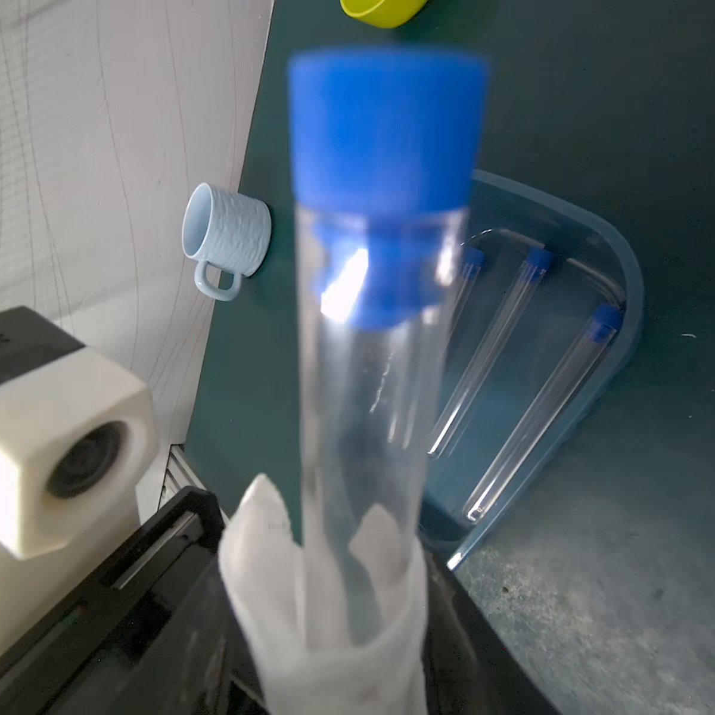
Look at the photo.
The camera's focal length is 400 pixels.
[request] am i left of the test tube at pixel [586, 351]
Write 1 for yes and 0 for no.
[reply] 1
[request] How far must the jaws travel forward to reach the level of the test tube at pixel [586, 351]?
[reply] approx. 15.8 cm
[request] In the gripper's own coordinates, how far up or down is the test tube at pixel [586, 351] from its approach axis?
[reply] 2.2 cm down
